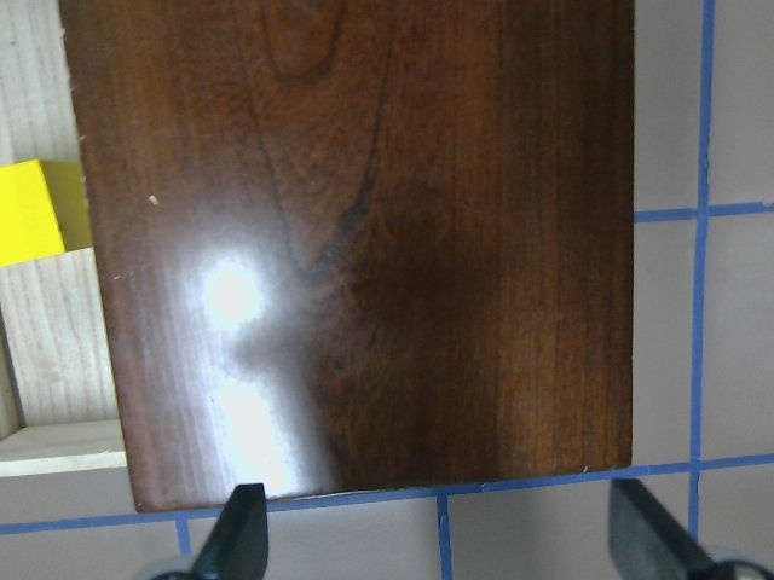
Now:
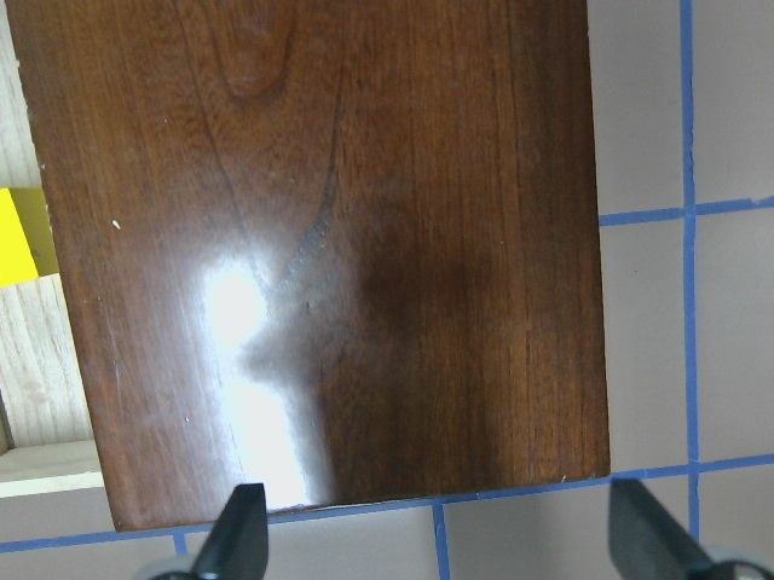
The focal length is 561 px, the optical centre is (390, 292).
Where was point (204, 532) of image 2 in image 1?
[208, 517]
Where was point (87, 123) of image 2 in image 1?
[128, 95]
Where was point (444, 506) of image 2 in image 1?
[449, 498]
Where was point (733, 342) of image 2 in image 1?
[739, 344]
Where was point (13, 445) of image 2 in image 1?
[25, 423]
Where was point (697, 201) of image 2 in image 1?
[710, 202]
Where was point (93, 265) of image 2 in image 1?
[127, 239]
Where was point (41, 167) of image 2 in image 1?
[80, 138]
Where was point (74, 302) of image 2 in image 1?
[106, 277]
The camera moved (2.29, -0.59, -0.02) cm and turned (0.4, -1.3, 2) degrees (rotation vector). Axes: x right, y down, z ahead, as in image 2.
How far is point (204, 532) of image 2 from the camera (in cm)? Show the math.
Same point in image 1: (208, 517)
Lens distortion: small
Corrected for the turn = (208, 517) rotated by (-0.4, 1.3, -2) degrees = (229, 526)
Parallax in x = 229 - 204 = 25 px
Pixels from centre = 229 - 390 = -161 px
Depth = (focal length · move right - pixels from centre · move ahead) / parallax = (561 · 2.29 - (-161) · (-0.02)) / 25 = (1284.69 - 3.22) / 25 = 1281.47 / 25 = 51.3 cm
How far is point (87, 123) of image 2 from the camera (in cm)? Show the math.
Same point in image 1: (128, 95)
Lens distortion: small
Corrected for the turn = (128, 95) rotated by (-0.4, 1.3, -2) degrees = (137, 110)
Parallax in x = 137 - 87 = 50 px
Pixels from centre = 137 - 390 = -253 px
Depth = (focal length · move right - pixels from centre · move ahead) / parallax = (561 · 2.29 - (-253) · (-0.02)) / 50 = (1284.69 - 5.06) / 50 = 1279.63 / 50 = 25.6 cm
